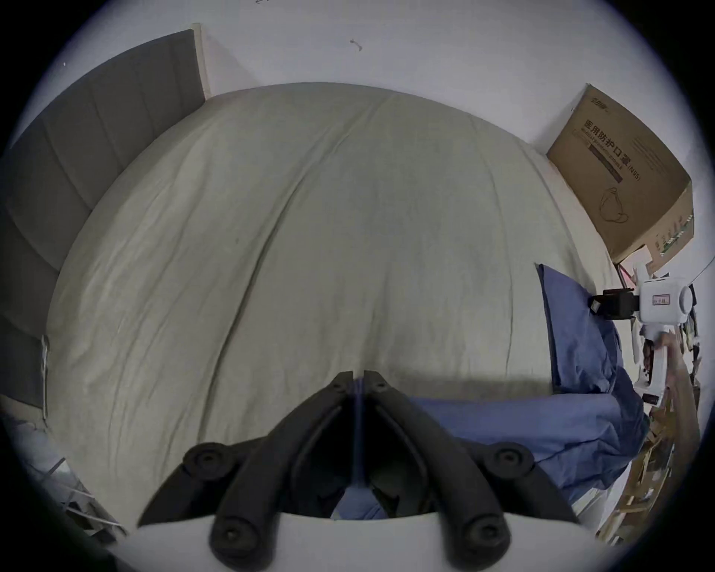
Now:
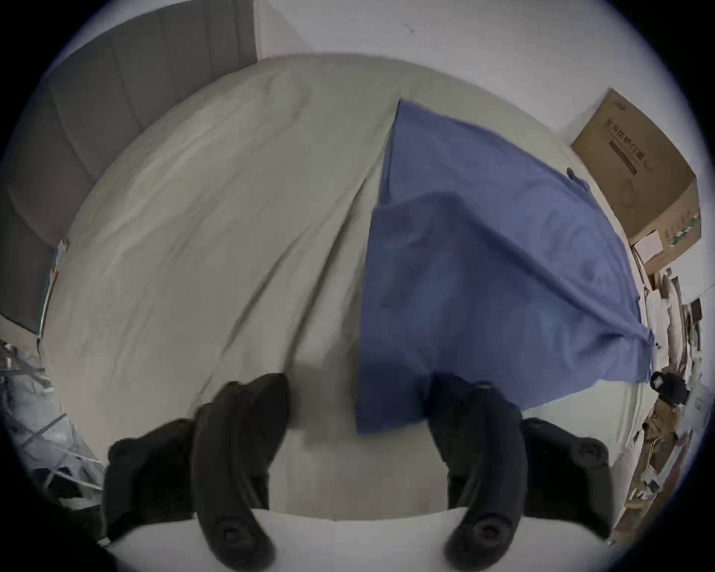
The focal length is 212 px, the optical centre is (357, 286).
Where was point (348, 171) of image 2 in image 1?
[207, 343]
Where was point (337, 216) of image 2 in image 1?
[200, 402]
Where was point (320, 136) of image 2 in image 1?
[192, 281]
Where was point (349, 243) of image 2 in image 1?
[210, 429]
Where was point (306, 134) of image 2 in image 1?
[182, 278]
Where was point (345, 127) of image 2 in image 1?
[216, 260]
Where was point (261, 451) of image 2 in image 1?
on the gripper
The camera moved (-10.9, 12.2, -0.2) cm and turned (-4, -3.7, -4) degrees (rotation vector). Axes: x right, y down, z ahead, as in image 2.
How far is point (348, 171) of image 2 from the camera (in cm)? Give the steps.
Match in image 1: (207, 343)
Lens distortion: too large to triangulate
Estimated depth ≈ 15.6 cm
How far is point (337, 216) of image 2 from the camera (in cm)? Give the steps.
Match in image 1: (200, 402)
Lens distortion: too large to triangulate
Estimated depth ≈ 13.7 cm
